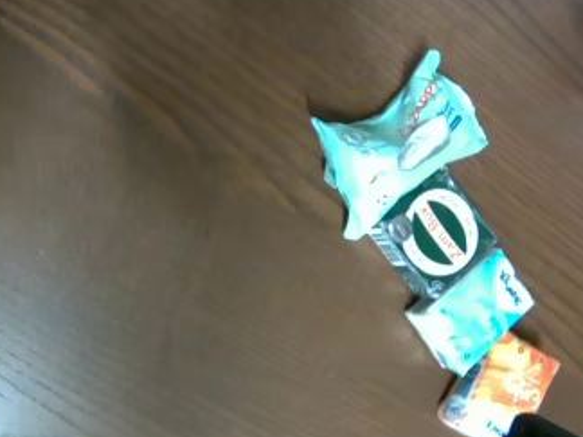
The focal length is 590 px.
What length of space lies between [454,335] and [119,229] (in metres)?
0.224

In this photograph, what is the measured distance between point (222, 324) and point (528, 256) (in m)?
0.232

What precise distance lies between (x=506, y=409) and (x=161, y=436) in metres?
0.227

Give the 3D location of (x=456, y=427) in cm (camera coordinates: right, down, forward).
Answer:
(10.9, 14.0, 40.2)

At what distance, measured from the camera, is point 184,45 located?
1.181 feet

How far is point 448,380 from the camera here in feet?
1.374

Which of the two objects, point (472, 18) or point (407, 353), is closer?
point (407, 353)

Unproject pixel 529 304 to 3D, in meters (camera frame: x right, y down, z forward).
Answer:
(0.156, 0.058, 0.409)

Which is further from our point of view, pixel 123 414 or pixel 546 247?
pixel 546 247

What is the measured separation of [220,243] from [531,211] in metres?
0.234

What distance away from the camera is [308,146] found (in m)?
0.387

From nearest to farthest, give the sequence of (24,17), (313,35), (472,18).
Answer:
1. (24,17)
2. (313,35)
3. (472,18)

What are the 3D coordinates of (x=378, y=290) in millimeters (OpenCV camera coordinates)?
(57, 49, 402)

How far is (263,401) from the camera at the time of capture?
0.369m

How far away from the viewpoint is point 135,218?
34.4 cm

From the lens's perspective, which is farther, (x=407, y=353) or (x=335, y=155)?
(x=407, y=353)

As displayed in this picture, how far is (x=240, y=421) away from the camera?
14.31 inches

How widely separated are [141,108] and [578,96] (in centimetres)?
32.6

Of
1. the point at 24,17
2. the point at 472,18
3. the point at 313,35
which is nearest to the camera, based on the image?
the point at 24,17

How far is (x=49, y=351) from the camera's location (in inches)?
12.71

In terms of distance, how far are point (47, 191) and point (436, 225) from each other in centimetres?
24.3

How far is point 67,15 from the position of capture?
0.335 m

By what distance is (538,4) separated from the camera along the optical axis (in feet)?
1.502
